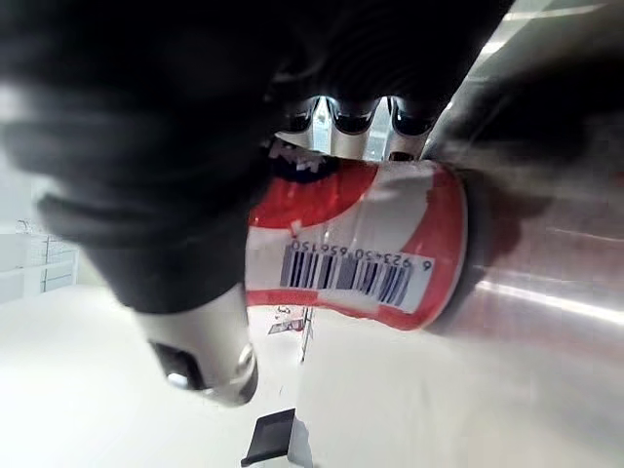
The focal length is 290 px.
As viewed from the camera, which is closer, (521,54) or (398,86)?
(398,86)

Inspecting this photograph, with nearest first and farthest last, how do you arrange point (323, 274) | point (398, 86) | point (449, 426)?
1. point (398, 86)
2. point (323, 274)
3. point (449, 426)

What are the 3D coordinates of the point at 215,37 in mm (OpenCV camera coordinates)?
(-13, -30, 43)

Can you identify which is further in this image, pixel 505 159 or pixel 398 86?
pixel 505 159

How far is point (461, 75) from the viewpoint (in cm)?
8.0

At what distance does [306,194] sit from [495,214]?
8.7 centimetres

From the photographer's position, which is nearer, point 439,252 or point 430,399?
point 439,252

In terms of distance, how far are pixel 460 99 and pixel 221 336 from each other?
0.183 metres

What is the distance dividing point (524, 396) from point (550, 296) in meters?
0.037

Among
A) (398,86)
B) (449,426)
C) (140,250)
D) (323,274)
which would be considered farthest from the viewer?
(449,426)

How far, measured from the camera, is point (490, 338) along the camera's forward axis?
0.122 m

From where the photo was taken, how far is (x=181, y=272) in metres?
0.063

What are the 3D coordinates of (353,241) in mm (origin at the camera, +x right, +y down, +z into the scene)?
(17, -2, 101)

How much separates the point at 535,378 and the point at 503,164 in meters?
0.088

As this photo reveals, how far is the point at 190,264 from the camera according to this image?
6.3 centimetres

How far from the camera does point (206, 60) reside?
44mm

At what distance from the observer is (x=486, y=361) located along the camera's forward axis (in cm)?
12.3

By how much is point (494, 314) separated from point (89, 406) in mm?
1897

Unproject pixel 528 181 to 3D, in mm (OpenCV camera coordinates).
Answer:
(89, -25, 117)

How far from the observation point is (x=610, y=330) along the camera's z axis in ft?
0.277

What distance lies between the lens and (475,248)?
132 millimetres

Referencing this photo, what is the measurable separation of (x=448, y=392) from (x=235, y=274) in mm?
124

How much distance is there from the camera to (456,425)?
0.433 feet
